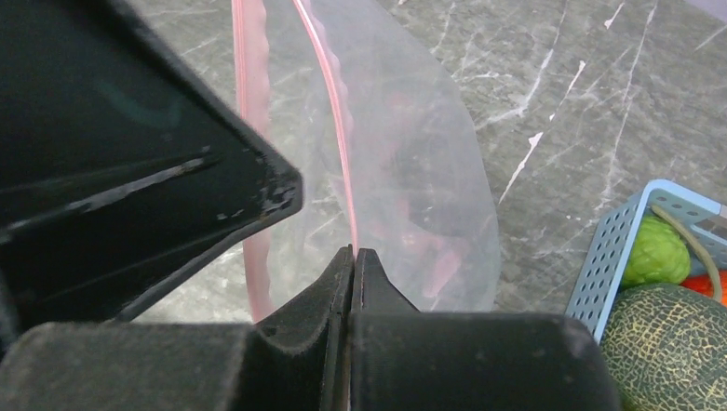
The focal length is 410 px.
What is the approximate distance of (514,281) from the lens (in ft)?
1.313

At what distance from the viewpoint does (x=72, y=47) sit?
0.071m

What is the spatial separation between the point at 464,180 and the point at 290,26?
0.897 feet

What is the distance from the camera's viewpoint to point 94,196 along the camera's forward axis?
7.6 cm

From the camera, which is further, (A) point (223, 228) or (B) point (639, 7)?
(B) point (639, 7)

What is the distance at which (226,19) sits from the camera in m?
0.480

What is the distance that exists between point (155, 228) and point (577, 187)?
439 mm

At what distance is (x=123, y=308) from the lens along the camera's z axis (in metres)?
0.081

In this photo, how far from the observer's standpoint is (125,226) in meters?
0.083

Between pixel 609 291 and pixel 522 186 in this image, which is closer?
pixel 609 291

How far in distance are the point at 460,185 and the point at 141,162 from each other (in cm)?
35.6

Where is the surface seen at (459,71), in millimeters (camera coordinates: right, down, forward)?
(111, -156, 465)

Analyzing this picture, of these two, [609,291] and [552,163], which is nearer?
[609,291]

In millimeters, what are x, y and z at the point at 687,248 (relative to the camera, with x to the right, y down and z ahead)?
(306, 41, 370)

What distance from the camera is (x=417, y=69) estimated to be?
45.9 centimetres

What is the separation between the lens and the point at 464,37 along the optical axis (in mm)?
478

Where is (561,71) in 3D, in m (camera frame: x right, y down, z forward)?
(0.234, -0.159, 0.468)

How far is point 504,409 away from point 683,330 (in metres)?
0.338

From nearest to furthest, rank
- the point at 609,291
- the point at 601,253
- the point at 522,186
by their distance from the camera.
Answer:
the point at 609,291 → the point at 601,253 → the point at 522,186

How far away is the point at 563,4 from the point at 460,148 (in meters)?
0.249

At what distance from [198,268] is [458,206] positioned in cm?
33.2

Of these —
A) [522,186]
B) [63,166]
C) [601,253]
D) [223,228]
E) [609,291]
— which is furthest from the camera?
[522,186]

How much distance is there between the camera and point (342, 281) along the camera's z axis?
0.107m
